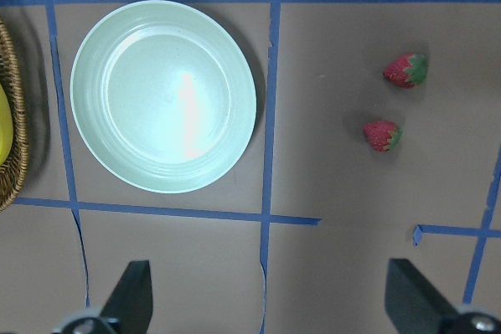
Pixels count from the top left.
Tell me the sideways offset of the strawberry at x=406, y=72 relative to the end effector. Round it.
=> 0.14 m to the right, roughly.
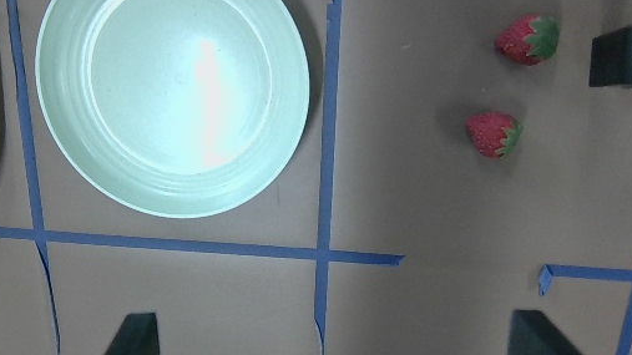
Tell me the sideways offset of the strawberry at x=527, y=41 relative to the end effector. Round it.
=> 0.13 m to the right, roughly.
